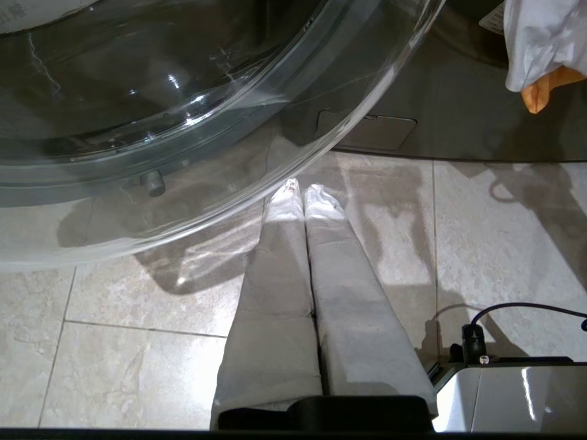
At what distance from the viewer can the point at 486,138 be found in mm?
756

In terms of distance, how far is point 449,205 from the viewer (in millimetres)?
825

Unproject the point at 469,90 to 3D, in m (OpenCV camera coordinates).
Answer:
(0.266, -0.197, 0.624)

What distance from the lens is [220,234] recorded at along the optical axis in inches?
30.04

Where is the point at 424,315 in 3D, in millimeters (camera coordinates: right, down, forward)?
(239, 176, 749)

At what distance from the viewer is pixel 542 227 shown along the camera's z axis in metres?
0.825

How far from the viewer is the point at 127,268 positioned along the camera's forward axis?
28.52 inches

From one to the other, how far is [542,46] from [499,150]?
1.030 ft

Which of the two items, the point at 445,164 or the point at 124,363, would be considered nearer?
the point at 124,363

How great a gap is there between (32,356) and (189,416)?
11.75 inches

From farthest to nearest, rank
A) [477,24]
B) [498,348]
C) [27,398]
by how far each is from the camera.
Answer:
1. [498,348]
2. [27,398]
3. [477,24]

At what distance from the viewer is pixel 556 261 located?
2.634 ft

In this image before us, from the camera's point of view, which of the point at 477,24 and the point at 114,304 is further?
the point at 114,304

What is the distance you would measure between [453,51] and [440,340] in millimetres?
487

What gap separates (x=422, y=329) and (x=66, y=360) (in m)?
0.639

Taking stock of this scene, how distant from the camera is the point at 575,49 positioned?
0.511 metres

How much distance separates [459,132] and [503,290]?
0.311 m

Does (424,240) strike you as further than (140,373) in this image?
Yes

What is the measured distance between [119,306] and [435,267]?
1.962 feet

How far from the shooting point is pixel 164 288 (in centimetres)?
71.9

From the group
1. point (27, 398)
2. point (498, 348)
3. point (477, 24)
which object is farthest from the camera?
point (498, 348)

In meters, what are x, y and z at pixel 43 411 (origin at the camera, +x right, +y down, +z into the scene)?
(-0.425, 0.326, 0.634)

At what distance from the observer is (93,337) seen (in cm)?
67.9
